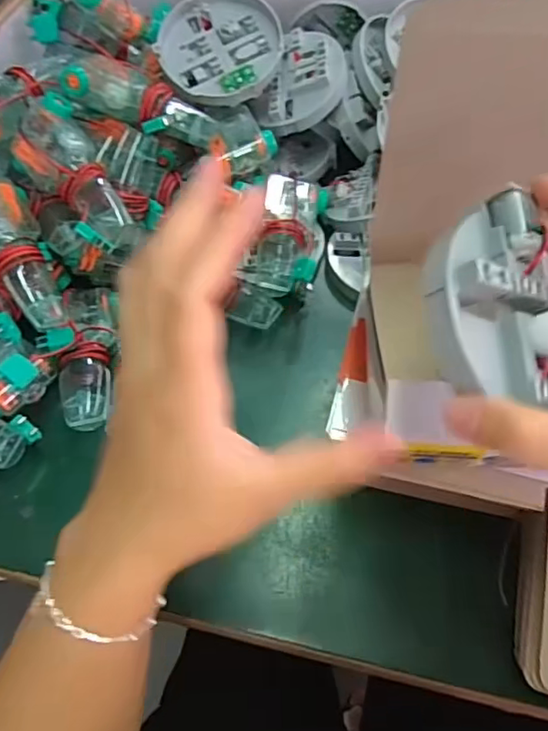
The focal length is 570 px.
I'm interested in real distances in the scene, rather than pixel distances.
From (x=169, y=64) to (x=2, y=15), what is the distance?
14.9 centimetres

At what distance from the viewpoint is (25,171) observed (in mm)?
441

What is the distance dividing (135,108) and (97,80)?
0.032 meters

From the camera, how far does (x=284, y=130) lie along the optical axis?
515mm

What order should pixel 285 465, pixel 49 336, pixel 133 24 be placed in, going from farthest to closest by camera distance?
pixel 133 24, pixel 49 336, pixel 285 465

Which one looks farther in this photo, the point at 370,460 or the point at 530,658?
the point at 530,658

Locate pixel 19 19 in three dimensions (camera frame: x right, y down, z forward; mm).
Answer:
(-219, -298, 492)

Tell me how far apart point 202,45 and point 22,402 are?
0.338m

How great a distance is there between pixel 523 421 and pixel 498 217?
0.313ft

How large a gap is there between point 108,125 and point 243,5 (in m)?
0.160

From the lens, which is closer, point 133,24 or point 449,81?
point 449,81

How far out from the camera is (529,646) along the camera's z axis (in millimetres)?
320

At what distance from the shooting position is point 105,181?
0.439m

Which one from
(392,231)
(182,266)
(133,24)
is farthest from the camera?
(133,24)

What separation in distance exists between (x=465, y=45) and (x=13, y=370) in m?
0.329

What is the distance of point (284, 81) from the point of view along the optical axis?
20.34 inches

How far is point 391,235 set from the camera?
33.4 centimetres

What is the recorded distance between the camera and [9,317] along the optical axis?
40.2 centimetres

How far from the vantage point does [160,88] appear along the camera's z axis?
0.448m

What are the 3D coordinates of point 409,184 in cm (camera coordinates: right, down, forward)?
(7.8, -10.3, 32.3)

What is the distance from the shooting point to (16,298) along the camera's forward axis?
404mm

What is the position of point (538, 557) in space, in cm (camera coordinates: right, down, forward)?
(15.7, 11.4, 33.5)

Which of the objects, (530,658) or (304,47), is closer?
(530,658)
